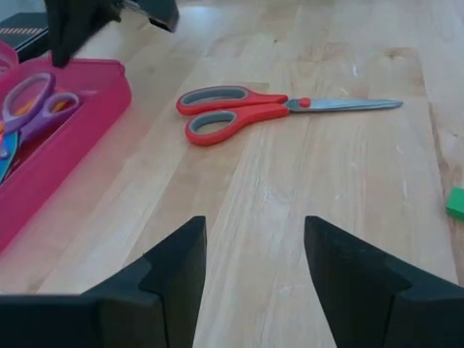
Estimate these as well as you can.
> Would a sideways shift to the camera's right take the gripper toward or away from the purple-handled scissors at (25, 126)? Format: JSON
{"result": "away from"}
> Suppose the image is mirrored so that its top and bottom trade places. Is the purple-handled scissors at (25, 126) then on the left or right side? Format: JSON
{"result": "left"}
